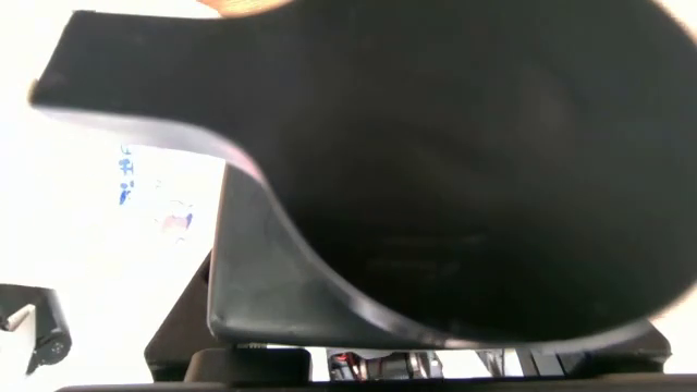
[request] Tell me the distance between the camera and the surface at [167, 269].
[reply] Depth: 42 centimetres.
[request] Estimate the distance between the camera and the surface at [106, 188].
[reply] 39 centimetres or so.
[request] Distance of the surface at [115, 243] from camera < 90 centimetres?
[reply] Yes.
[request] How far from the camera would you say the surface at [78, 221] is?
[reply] Looks like 39 centimetres.
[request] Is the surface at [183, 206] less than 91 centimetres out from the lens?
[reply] Yes.
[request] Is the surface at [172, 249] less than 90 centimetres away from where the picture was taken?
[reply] Yes.
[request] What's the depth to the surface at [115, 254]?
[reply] I'd estimate 41 centimetres.
